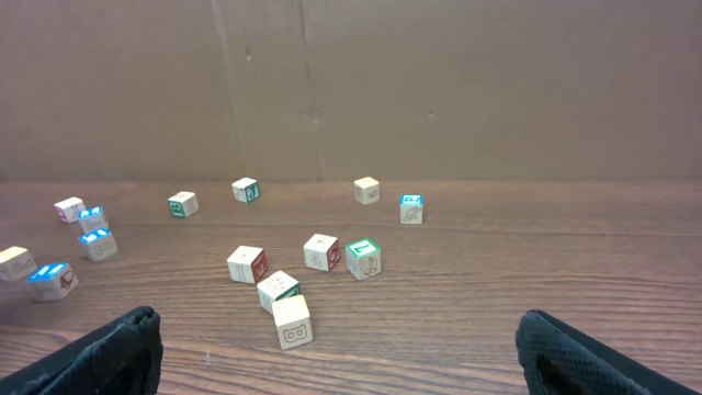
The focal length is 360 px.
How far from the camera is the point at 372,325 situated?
13.09 inches

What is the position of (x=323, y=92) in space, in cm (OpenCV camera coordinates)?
(-4.1, -16.9, 58.3)

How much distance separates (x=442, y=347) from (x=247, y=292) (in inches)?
8.28

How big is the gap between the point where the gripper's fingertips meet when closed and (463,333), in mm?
258

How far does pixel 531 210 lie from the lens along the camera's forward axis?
1.633ft

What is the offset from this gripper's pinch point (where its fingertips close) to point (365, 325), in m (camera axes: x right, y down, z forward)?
(0.017, 0.086, 0.238)

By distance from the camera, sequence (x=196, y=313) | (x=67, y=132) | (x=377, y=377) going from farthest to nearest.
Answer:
(x=67, y=132) > (x=196, y=313) > (x=377, y=377)

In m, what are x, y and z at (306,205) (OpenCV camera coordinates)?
(-0.066, 0.015, 0.566)

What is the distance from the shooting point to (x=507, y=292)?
1.169 feet

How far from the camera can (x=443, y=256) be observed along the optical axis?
0.419m

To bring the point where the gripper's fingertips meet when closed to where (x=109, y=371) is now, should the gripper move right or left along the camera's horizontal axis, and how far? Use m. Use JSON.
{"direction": "left", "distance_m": 0.050}

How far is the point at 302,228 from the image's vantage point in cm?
50.2

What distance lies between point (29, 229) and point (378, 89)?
60.4cm

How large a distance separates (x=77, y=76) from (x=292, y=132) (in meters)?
0.427

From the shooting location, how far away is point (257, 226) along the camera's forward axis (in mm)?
515

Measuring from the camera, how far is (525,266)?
391 millimetres

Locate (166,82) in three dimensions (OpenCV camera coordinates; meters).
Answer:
(-0.322, -0.200, 0.626)

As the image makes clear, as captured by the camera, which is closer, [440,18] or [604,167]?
[440,18]

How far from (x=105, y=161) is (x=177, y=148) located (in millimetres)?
184

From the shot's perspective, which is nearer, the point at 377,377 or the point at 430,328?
the point at 377,377

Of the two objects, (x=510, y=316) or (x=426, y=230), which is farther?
(x=426, y=230)

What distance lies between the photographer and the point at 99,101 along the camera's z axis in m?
0.675

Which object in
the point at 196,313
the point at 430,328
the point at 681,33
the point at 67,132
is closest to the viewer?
the point at 430,328

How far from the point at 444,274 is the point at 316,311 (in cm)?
14.5

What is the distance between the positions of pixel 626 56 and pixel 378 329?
50.8cm

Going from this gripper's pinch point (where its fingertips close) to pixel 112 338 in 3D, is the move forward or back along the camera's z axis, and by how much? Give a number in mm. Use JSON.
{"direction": "back", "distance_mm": 20}

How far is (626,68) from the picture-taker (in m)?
0.497
